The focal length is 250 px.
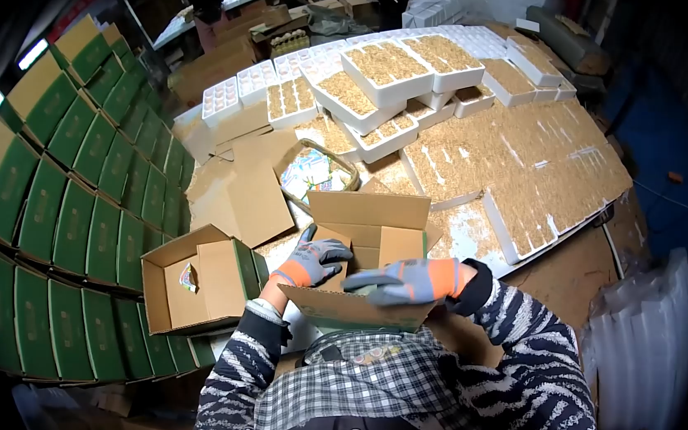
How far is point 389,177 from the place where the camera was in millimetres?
785

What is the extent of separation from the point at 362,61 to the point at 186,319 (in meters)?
0.81

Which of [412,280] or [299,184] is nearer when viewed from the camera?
[412,280]

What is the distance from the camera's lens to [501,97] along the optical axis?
2.465 feet

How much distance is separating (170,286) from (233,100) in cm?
80.6

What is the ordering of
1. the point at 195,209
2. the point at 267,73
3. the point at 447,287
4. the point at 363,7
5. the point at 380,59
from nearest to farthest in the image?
the point at 447,287 < the point at 380,59 < the point at 195,209 < the point at 267,73 < the point at 363,7

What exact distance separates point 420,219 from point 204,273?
0.48m

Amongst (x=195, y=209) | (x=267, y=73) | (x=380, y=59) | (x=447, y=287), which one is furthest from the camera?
(x=267, y=73)

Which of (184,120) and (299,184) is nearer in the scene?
(299,184)

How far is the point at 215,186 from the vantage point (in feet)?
2.59

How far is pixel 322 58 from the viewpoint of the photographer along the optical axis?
35.55 inches

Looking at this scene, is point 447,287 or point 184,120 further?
point 184,120

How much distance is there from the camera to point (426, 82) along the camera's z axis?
1.956ft

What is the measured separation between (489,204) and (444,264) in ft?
1.46

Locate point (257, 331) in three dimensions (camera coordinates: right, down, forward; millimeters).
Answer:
(-141, 189, 367)

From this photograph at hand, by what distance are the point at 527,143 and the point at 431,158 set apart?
40.0 centimetres

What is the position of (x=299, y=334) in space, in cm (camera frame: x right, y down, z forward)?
(-12.3, 32.5, 63.3)

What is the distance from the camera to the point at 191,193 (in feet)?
2.66

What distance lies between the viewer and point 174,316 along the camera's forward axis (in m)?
0.49

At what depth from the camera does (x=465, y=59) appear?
58.6 centimetres

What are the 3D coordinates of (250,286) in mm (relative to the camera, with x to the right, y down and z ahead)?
(-212, 162, 532)

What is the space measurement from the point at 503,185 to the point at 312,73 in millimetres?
782

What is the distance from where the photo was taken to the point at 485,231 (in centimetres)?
68.5
